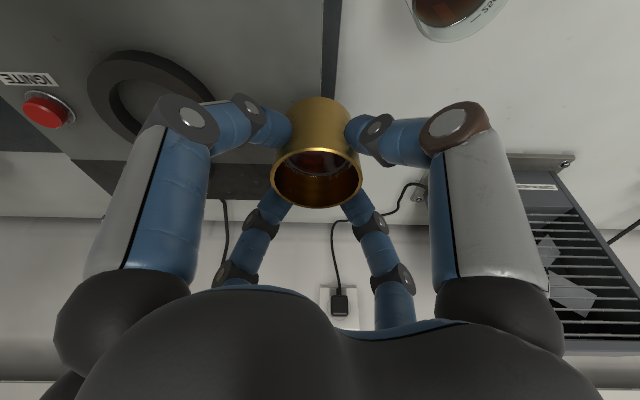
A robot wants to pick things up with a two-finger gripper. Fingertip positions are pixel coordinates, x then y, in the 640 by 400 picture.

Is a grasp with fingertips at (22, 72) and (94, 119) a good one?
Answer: No

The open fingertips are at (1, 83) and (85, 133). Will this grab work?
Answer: Yes

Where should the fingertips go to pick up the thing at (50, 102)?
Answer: [[12, 82], [83, 127]]

